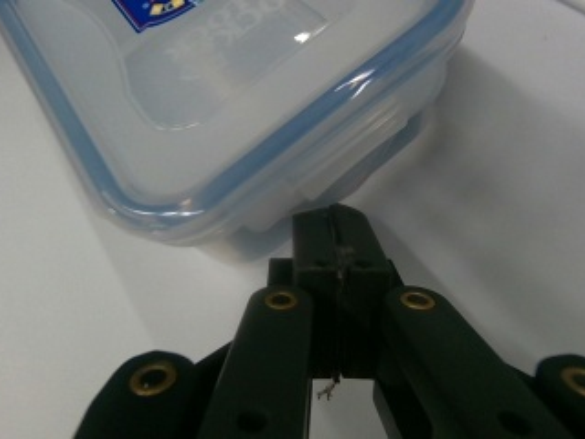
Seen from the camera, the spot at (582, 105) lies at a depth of 11.6 cm.
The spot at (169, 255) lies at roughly 12.7 cm from the camera.
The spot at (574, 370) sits 5.7 cm from the camera.
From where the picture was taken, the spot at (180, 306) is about 12.0 cm away.
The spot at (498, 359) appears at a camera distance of 5.7 cm.
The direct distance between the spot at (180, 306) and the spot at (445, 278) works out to 7.7 cm.
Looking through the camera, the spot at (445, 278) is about 10.6 cm away.
